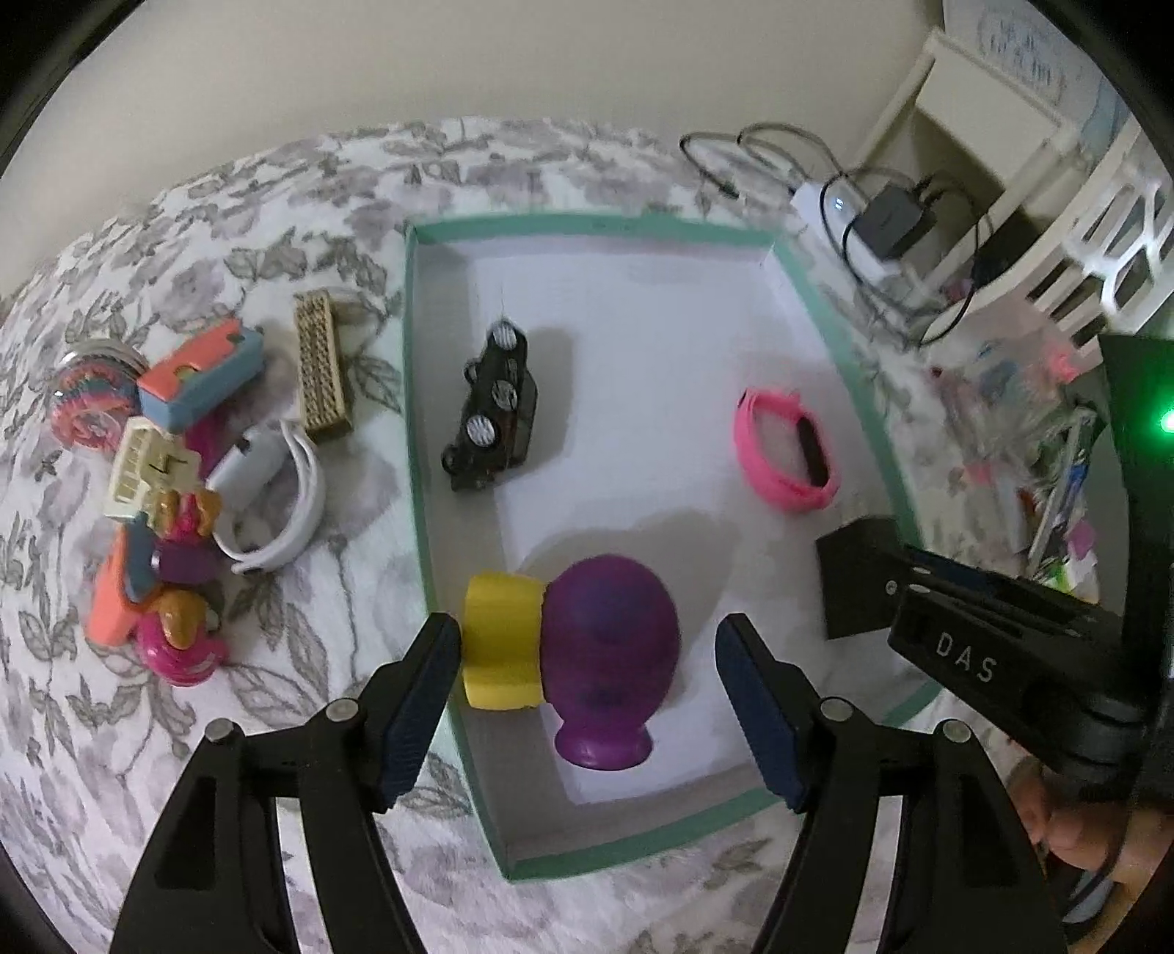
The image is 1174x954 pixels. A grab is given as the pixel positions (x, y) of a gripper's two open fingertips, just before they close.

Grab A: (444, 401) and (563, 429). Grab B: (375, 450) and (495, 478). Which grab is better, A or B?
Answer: A

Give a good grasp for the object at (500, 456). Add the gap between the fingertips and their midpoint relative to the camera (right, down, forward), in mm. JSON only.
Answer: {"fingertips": [[444, 414], [557, 431]], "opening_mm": 50, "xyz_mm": [-36, -35, 188]}

